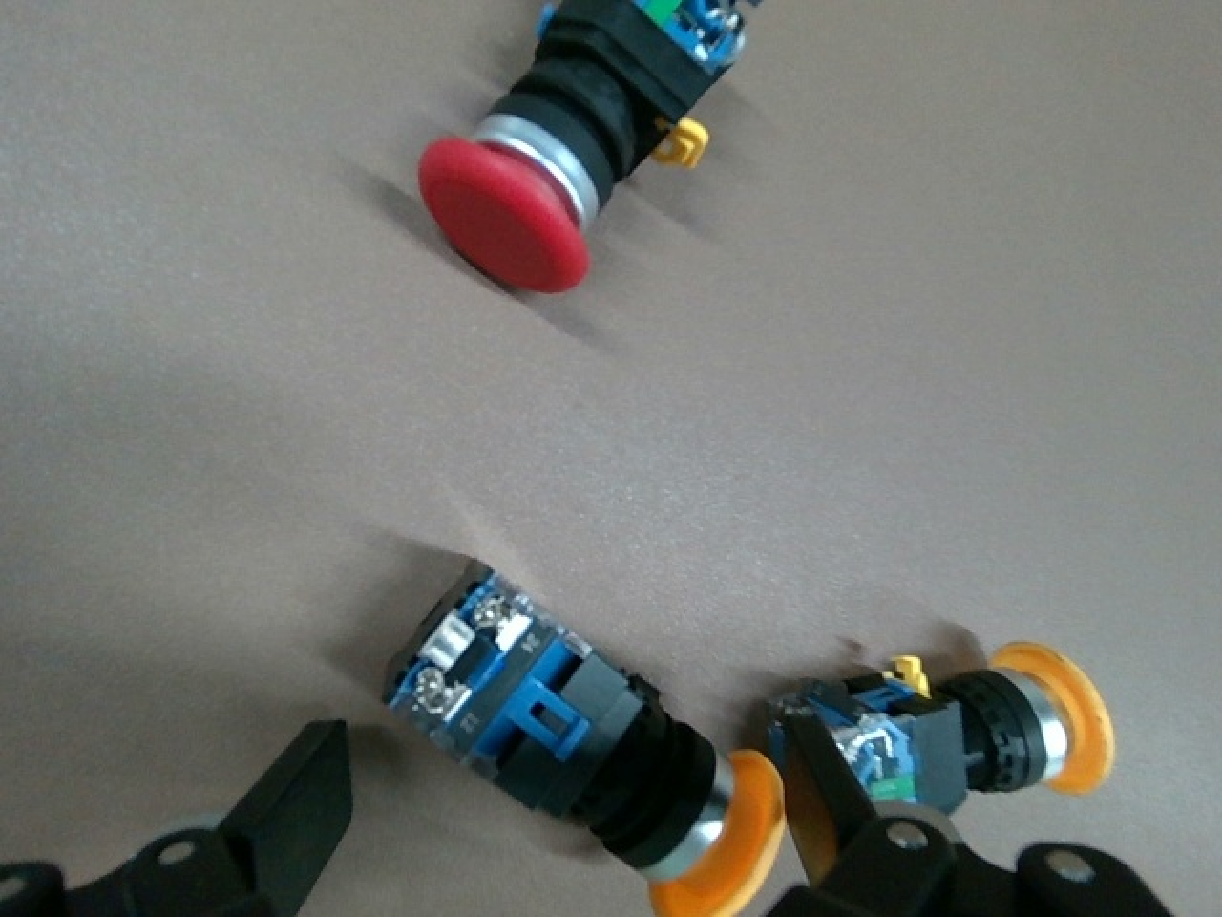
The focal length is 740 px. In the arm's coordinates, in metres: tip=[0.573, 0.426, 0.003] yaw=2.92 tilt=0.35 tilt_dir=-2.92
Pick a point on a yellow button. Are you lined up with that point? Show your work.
Yellow button: pixel (554, 723)
Where the gripper would land: (566, 730)
Offset right in the image: about -0.010 m
Offset up in the image: about 0.012 m
Image right, in the arm's axes = (cos(yaw), sin(yaw)) = (cos(2.92), sin(2.92)) = (-0.976, 0.220)
Image up, in the arm's axes = (-sin(yaw), cos(yaw)) = (-0.220, -0.976)
Move = offset right * image right + offset up * image up = -0.010 * (-0.976, 0.220) + 0.012 * (-0.220, -0.976) = (0.007, -0.014) m
Target = tip + move = (0.573, 0.426) + (0.007, -0.014) = (0.580, 0.412) m
Distance to move = sqrt(0.007^2 + (-0.014)^2) = 0.016 m
Lined up (within 0.02 m)? 0.016 < 0.02, so yes
